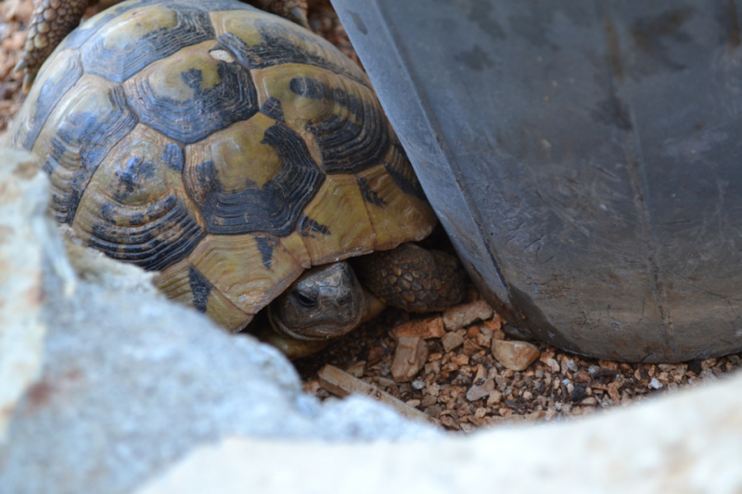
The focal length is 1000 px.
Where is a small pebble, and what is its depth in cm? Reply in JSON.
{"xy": [466, 314], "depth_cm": 26.2}
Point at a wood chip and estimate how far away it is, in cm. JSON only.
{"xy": [365, 389], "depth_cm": 24.9}
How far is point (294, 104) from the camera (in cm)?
25.6
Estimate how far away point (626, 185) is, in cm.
19.2
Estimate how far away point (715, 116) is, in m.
0.182
